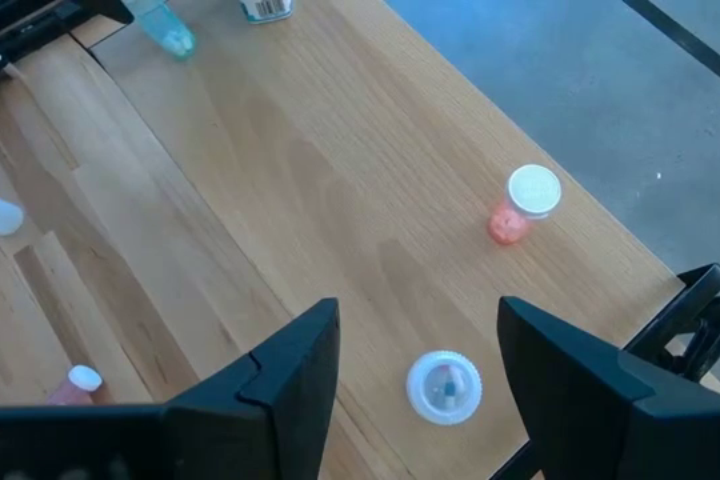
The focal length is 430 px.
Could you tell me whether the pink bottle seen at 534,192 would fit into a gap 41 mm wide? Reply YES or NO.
YES.
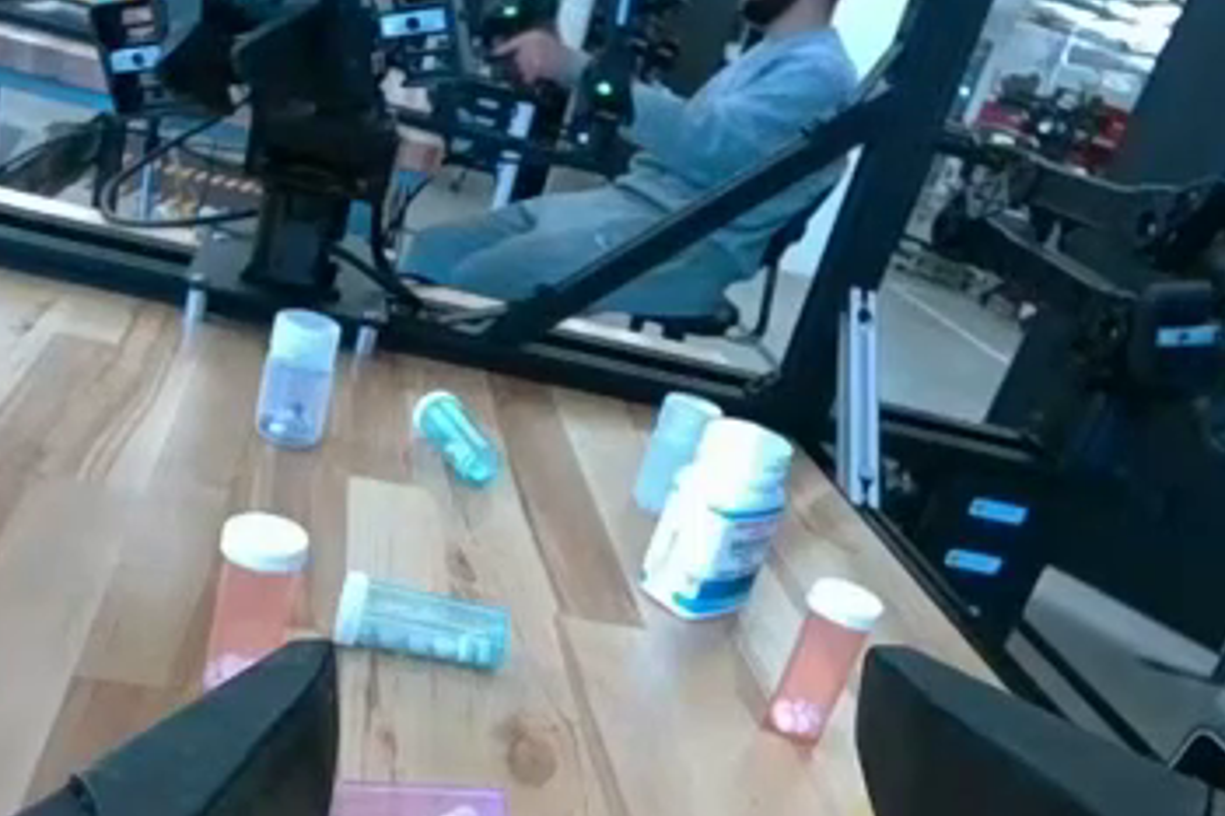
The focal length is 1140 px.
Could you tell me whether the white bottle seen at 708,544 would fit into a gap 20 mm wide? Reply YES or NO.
NO.
